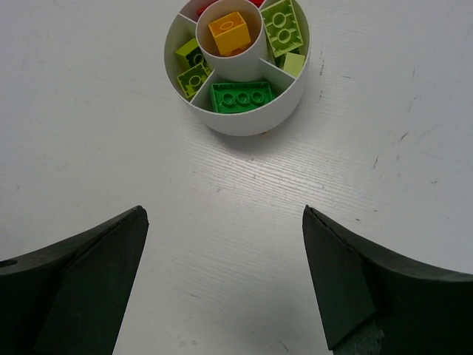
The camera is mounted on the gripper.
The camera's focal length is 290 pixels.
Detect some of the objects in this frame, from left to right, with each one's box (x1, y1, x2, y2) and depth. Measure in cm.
- white round divided container: [164, 0, 311, 136], 27.5 cm
- lime green toy brick: [175, 38, 207, 70], 31.6 cm
- lime green toy brick: [177, 63, 210, 99], 31.2 cm
- orange toy brick: [208, 12, 251, 56], 26.0 cm
- lime green toy brick: [211, 82, 275, 114], 29.4 cm
- lime green toy brick: [261, 0, 303, 58], 28.9 cm
- lime green toy brick: [266, 36, 279, 67], 31.6 cm
- lime green toy brick: [280, 53, 305, 78], 29.1 cm

